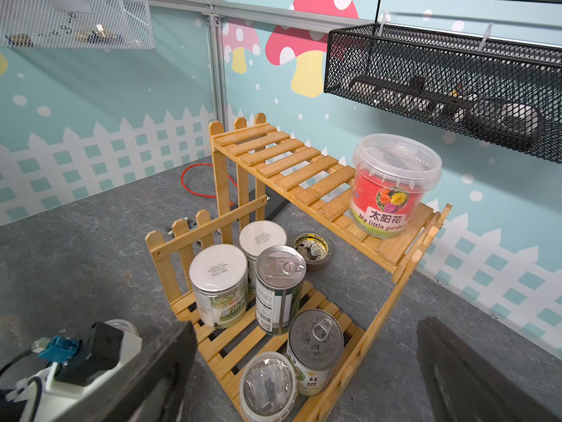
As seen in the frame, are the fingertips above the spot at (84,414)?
Yes.

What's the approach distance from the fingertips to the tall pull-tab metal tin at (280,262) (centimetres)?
Only counting the approach direction, the tall pull-tab metal tin at (280,262) is forward of the fingertip plane by 22.4 centimetres.

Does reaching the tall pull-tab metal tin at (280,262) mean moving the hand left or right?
In the photo, the tall pull-tab metal tin at (280,262) is found to the left of the gripper.

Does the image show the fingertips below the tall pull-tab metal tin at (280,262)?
Yes.

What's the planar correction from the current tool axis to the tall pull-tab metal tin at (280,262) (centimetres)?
To center the tall pull-tab metal tin at (280,262) on the tool axis, the gripper moves 4.0 centimetres left and 14.9 centimetres down.

